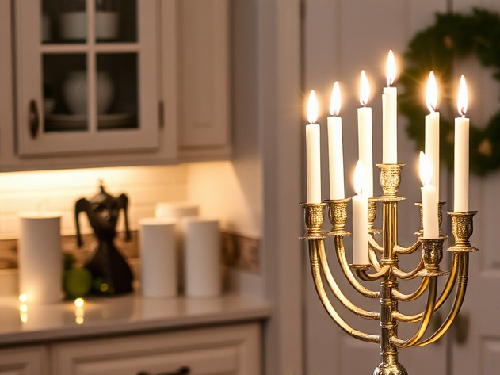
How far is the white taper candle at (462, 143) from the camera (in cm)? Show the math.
Opposite edges: (462, 75), (461, 212)
Physical span ≈ 17.1 cm
Apparent span = √((462 − 461)² + (212 − 75)²) = 137 px
Focal length ≈ 1210 px
Depth = focal length × physical span / apparent span = 1210 × 17.1 / 137 = 151.0 cm
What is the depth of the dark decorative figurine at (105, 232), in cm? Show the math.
Opposite edges: (100, 182), (107, 293)
Physical span ≈ 34.4 cm
Apparent span = √((107 − 100)² + (293 − 182)²) = 111 px
Depth = focal length × physical span / apparent span = 1210 × 34.4 / 111 = 375.0 cm
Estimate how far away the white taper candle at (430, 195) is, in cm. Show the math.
Opposite edges: (424, 153), (430, 238)
Physical span ≈ 10.5 cm
Apparent span = √((430 − 424)² + (238 − 153)²) = 85 px
Depth = focal length × physical span / apparent span = 1210 × 10.5 / 85 = 149.5 cm
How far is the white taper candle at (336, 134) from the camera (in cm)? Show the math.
Opposite edges: (333, 83), (338, 199)
Physical span ≈ 14.9 cm
Apparent span = √((338 − 333)² + (199 − 83)²) = 116 px
Depth = focal length × physical span / apparent span = 1210 × 14.9 / 116 = 155.4 cm
